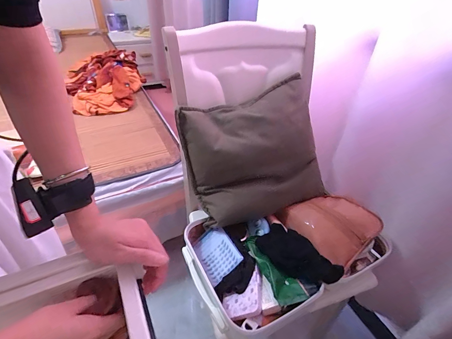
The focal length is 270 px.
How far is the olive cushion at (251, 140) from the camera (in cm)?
69.9
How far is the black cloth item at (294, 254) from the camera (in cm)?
63.5
